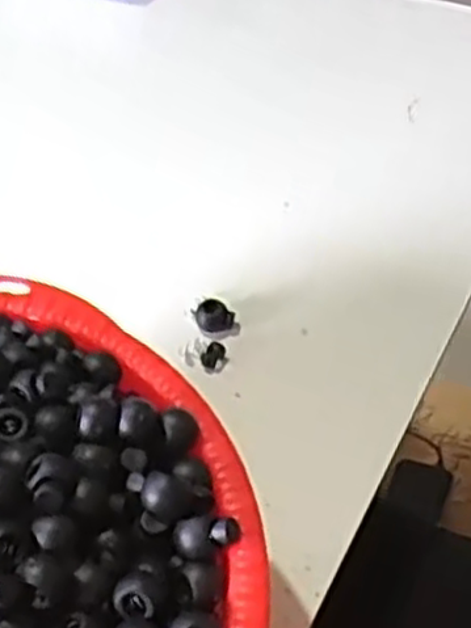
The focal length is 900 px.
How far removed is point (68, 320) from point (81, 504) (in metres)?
0.09

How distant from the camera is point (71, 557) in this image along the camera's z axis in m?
0.25

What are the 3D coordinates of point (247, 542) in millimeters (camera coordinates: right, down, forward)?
(4, 68, 262)

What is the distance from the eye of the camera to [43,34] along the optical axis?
1.891ft

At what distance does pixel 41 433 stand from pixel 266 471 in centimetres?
18.3

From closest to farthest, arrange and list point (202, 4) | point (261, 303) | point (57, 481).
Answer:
point (57, 481) → point (261, 303) → point (202, 4)

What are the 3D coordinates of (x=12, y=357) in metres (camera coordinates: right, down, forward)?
(-0.075, 0.015, 0.301)

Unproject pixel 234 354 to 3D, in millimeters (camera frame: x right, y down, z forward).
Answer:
(-1, 20, 429)

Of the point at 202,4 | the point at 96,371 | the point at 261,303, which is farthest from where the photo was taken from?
the point at 202,4

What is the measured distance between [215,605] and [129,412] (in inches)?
2.60

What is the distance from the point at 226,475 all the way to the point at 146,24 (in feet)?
1.23

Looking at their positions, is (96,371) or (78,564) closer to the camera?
(78,564)

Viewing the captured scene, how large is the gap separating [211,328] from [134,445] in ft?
0.50

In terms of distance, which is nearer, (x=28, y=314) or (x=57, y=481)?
(x=57, y=481)

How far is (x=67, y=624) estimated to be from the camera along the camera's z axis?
245 mm

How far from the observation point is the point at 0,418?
28.1cm

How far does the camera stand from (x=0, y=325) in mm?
316

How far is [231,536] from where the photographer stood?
0.853 ft

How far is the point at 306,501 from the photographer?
1.444 ft

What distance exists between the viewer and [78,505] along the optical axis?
260 millimetres

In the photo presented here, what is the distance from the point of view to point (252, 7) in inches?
22.70
